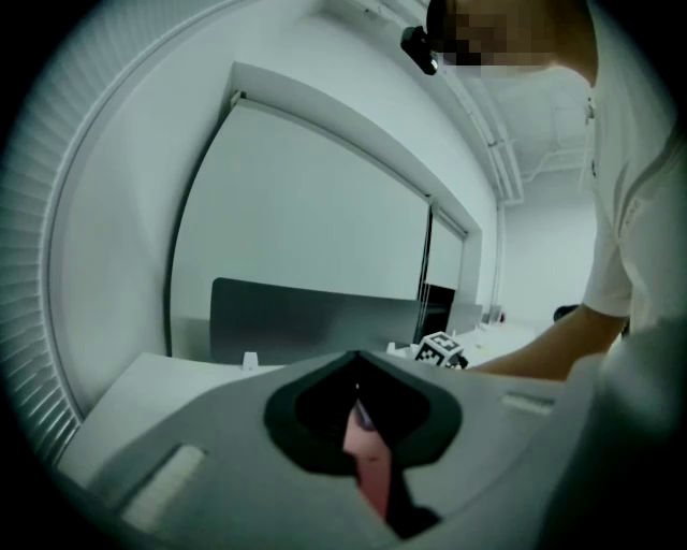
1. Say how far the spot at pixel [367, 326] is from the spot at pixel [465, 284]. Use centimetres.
around 147cm
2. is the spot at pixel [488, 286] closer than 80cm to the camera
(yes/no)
no
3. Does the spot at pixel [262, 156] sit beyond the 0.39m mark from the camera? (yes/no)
yes
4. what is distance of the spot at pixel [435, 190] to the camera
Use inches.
around 43in
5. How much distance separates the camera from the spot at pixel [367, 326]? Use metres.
around 0.60m
